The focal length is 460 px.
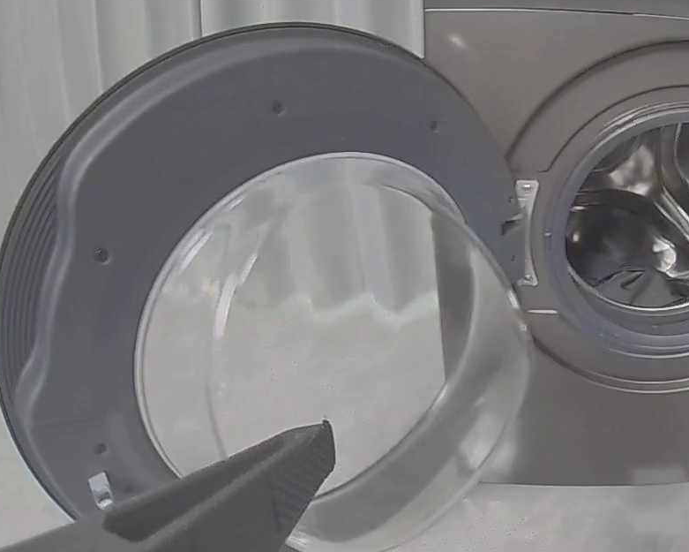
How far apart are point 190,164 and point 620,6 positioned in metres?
0.399

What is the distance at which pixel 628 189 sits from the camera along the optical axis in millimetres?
679

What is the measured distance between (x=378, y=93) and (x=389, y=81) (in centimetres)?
1.2

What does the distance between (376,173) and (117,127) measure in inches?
6.83

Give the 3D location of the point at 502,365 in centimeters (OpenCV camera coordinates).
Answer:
(13.2, 8.1, 38.8)

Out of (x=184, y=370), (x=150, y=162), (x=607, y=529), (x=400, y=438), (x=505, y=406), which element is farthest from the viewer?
(x=607, y=529)

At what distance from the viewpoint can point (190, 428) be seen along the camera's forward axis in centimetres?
31.8

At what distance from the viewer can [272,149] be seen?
0.292 m

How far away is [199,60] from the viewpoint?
0.853 feet

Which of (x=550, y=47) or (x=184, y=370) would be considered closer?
(x=184, y=370)

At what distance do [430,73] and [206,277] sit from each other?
0.712 feet

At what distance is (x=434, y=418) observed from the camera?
0.456m

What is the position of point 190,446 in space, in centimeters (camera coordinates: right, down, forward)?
(-10.8, 11.3, 32.1)

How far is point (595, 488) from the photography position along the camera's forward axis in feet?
2.182

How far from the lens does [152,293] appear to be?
0.935ft

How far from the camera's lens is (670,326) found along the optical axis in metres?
0.516

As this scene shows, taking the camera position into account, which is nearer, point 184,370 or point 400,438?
point 184,370

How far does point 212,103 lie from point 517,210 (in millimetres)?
308

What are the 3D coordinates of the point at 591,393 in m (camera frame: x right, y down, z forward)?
(0.323, 0.175, 0.567)

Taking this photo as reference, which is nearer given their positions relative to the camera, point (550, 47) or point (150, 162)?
point (150, 162)

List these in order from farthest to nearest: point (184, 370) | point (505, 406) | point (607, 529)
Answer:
point (607, 529) > point (505, 406) > point (184, 370)

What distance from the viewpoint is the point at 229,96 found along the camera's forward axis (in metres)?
0.266

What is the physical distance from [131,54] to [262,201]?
44.07 inches
